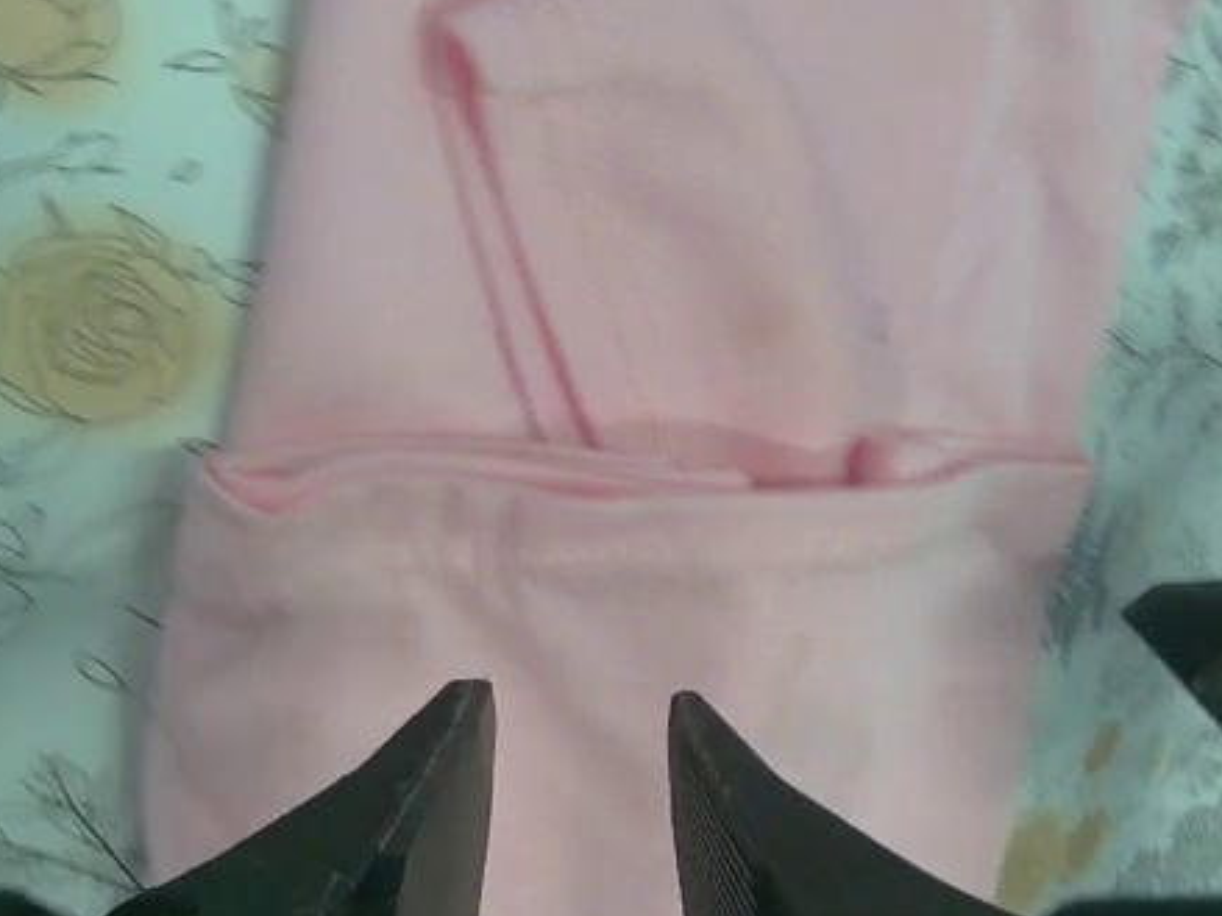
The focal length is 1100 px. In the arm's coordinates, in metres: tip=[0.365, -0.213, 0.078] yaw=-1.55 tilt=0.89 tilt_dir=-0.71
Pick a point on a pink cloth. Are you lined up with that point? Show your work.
Pink cloth: pixel (700, 243)
Going straight down, the gripper lands at: (401, 632)
Gap right in the image ≈ 0.062 m
Gap up in the image ≈ 0.064 m
Image right, in the arm's axes = (cos(yaw), sin(yaw)) = (cos(-1.55), sin(-1.55)) = (0.021, -1.000)
Image up, in the arm's axes = (-sin(yaw), cos(yaw)) = (1.000, 0.021)
Move = gap right · image right + gap up · image up = 0.062 · (0.021, -1.000) + 0.064 · (1.000, 0.021) = (0.065, -0.061) m
Goal = tip + move = (0.365, -0.213) + (0.065, -0.061) = (0.430, -0.274) m
Length of the move = √(0.065² + (-0.061)²) = 0.089 m
Lined up (within 0.02 m)? 0.089 ≥ 0.02, so no
